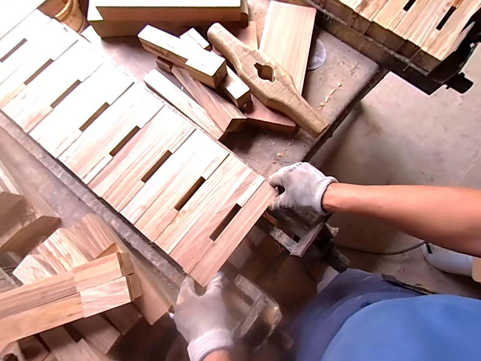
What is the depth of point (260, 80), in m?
0.61
